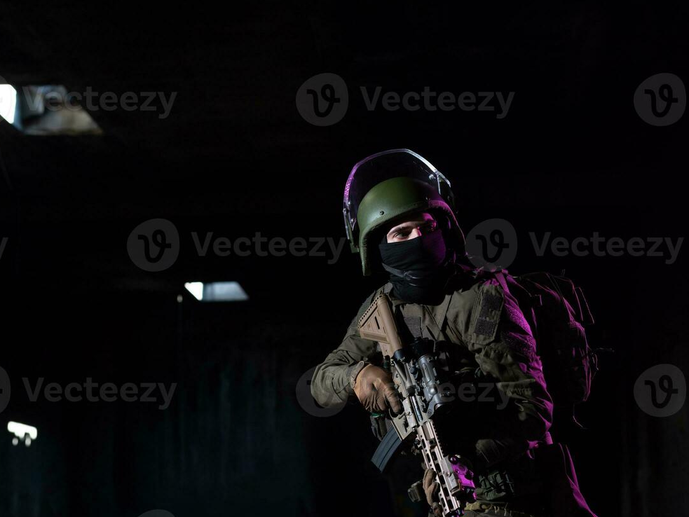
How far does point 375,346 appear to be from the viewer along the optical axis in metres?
4.75

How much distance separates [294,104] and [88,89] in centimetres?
129

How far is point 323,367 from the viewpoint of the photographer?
477 centimetres

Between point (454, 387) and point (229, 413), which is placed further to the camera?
point (229, 413)

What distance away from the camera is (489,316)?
408cm

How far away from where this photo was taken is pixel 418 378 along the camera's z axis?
3.95 m

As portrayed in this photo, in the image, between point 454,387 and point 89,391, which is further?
point 89,391

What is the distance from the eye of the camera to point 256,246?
42.5ft

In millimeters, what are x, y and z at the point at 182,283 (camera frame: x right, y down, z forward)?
(-1380, 216, 13504)

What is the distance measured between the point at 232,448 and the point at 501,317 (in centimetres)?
985

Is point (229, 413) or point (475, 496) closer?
point (475, 496)

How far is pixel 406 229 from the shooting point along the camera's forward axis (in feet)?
14.6

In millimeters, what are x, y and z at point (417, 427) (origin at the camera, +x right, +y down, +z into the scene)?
(182, 424, 3971)

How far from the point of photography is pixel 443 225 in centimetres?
471

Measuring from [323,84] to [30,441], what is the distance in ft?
17.6

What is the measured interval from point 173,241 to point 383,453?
8.98m

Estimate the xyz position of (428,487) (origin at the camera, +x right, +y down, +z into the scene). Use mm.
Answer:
(203, 556, 3851)

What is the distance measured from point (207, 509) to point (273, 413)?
985 millimetres

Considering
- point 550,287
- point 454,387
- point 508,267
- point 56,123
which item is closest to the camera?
point 454,387

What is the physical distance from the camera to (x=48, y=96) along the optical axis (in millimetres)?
9576

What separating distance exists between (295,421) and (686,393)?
4.03 metres

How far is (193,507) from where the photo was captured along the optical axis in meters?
13.6

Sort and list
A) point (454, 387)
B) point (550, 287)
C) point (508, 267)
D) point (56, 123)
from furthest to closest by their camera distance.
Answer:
point (508, 267)
point (56, 123)
point (550, 287)
point (454, 387)
